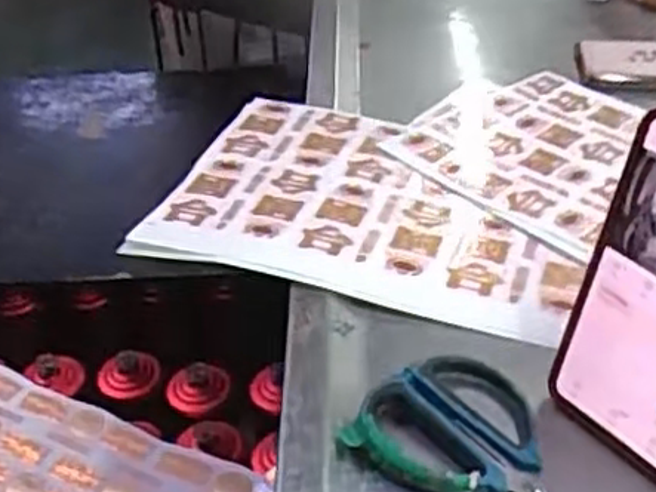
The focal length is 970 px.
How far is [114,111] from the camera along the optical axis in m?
1.609

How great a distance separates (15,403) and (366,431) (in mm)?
695

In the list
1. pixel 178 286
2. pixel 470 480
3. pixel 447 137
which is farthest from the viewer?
pixel 178 286

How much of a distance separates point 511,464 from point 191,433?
631 millimetres

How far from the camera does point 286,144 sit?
0.730 metres

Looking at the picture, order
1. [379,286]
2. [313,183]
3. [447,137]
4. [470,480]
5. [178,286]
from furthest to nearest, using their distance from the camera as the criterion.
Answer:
1. [178,286]
2. [447,137]
3. [313,183]
4. [379,286]
5. [470,480]

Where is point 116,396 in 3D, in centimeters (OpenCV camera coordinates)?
(-25.3, 18.0, 114.1)

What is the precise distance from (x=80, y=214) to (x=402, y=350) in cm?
88.8

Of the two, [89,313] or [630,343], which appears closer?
[630,343]

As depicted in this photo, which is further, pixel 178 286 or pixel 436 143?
pixel 178 286

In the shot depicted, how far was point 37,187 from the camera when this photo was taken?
140.4cm

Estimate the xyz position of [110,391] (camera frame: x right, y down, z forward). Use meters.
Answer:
(-0.260, 0.174, 1.139)

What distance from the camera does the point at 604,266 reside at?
0.487 m

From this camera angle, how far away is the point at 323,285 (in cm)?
59.6

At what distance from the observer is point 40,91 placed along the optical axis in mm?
1620

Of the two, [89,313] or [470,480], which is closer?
[470,480]

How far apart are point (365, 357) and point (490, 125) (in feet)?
0.987

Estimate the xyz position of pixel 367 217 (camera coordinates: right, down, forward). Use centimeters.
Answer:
(2.6, -1.9, 65.0)

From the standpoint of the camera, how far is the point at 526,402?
1.740ft

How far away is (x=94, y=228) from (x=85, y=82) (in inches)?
15.76

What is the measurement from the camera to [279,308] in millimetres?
1238

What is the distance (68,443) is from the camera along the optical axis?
1032 millimetres

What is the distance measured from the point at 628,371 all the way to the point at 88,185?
1043 millimetres
